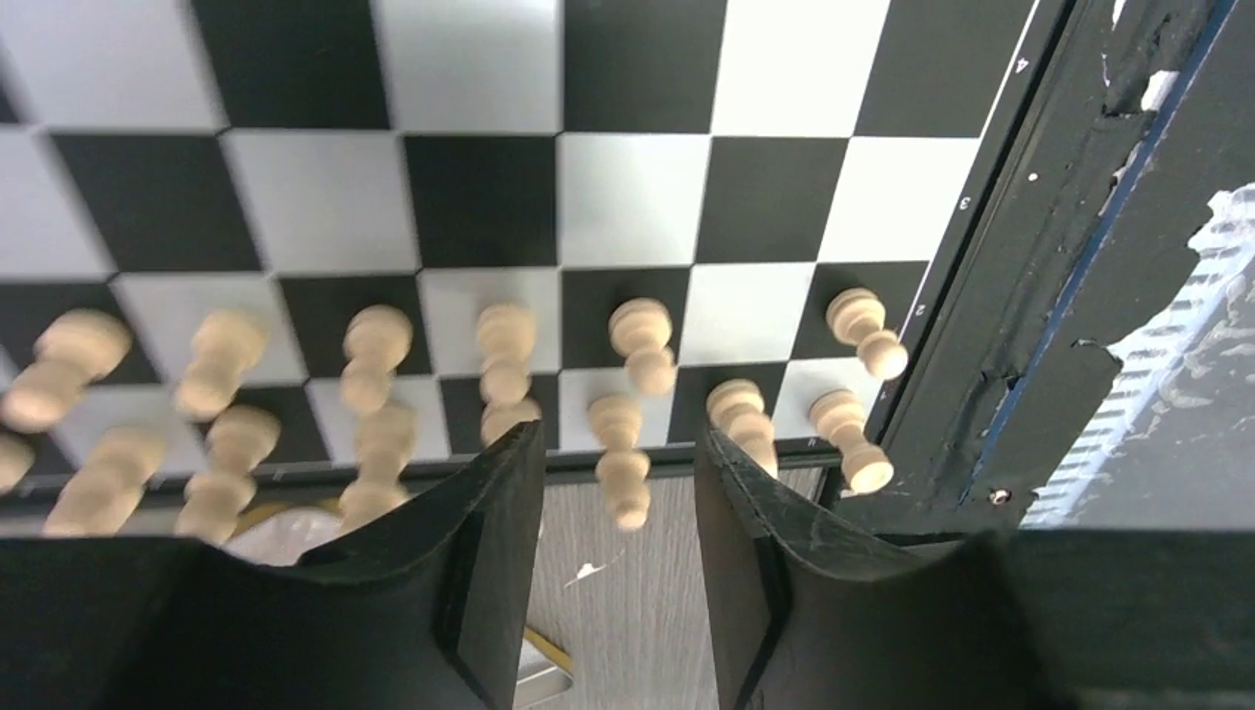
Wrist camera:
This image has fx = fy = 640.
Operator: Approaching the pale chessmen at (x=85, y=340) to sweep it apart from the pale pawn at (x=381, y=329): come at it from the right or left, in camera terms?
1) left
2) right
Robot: 2
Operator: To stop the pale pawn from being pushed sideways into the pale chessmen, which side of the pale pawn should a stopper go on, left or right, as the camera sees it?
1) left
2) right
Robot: 1
